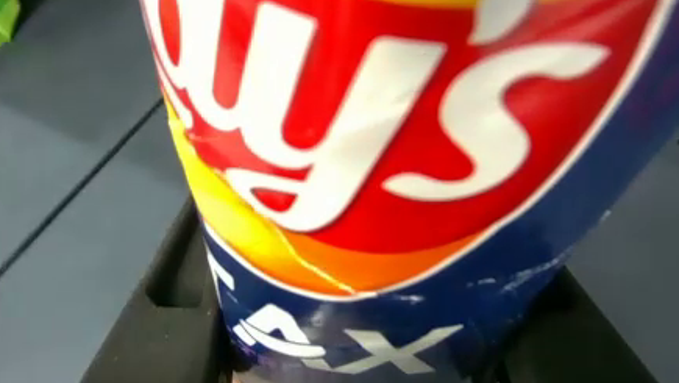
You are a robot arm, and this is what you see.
point (572, 318) or point (28, 3) nearer to camera
Answer:
Point (572, 318).
what is distance between point (33, 52) and point (28, 3)
Answer:
About 2.1 in.
Quick one: point (33, 52) or point (465, 368), which is farther out from the camera?
Answer:
Point (33, 52).
Could you estimate how much farther point (41, 174) is from the camera than point (406, 314)?
Answer:
About 7.5 in.
